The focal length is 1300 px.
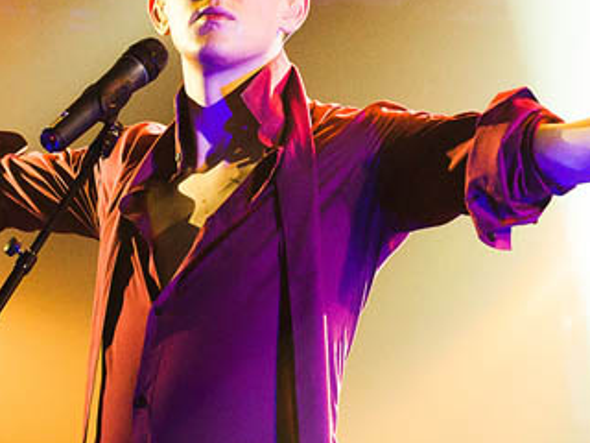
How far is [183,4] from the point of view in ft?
8.18

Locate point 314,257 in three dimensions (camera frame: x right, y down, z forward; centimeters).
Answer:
(3, 6, 218)

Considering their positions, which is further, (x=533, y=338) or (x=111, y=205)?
(x=533, y=338)

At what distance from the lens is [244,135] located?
2407 millimetres

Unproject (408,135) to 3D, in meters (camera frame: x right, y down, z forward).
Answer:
(0.19, -0.15, 2.28)

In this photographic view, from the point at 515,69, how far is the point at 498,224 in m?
4.69

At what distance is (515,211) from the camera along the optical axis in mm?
2070

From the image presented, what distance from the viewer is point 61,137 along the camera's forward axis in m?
2.43

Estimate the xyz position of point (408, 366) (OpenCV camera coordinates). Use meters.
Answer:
(0.58, 0.75, 6.77)

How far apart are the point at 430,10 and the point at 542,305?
160 cm

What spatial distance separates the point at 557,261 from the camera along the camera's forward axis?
21.7 ft

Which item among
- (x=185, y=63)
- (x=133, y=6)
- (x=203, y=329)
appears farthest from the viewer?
(x=133, y=6)

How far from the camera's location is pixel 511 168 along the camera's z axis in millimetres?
2029

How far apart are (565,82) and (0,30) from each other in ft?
9.36

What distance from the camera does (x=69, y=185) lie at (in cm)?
268

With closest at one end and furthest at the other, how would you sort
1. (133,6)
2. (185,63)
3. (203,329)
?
1. (203,329)
2. (185,63)
3. (133,6)

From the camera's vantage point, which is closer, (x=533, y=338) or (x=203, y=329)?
(x=203, y=329)

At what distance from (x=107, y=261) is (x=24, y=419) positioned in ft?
15.3

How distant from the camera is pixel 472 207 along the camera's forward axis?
2092 millimetres

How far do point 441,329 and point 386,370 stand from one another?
35cm

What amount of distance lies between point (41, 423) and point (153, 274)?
4.79m

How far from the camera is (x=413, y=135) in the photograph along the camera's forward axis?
227 centimetres

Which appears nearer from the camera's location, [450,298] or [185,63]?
[185,63]
